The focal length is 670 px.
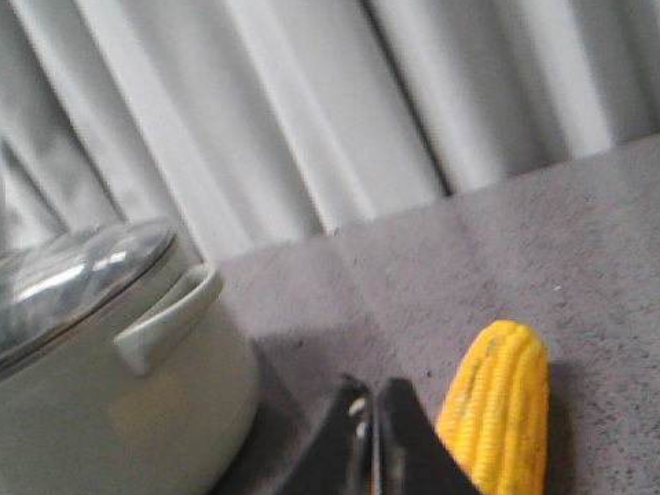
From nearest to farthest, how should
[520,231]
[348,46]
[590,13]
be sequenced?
[520,231]
[590,13]
[348,46]

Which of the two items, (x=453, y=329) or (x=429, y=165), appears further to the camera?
(x=429, y=165)

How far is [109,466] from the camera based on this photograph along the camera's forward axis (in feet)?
1.128

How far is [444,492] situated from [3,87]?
0.891 metres

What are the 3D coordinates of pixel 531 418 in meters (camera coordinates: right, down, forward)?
(0.089, 0.076, 0.294)

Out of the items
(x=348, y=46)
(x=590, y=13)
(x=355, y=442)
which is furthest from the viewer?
(x=348, y=46)

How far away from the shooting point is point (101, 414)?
34.2 cm

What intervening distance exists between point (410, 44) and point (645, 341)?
0.406 meters

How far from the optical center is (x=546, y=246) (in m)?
0.511

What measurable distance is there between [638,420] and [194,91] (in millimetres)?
591

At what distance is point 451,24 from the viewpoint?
25.45 inches

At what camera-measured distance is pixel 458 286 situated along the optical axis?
51.6cm

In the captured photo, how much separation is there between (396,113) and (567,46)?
0.178 metres

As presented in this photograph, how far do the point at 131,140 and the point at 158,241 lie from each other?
0.459 m

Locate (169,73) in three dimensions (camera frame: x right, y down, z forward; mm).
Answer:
(-174, -190, 748)

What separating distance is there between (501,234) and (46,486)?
38.9 centimetres

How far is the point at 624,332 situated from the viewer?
1.229ft

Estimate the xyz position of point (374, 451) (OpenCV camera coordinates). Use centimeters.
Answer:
(0.6, 2.8, 9.4)

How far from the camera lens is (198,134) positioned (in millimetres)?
774

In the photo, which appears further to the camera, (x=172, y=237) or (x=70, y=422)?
(x=172, y=237)

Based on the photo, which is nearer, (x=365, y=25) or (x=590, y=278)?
(x=590, y=278)

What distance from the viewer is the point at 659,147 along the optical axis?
23.26 inches

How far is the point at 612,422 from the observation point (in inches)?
12.48
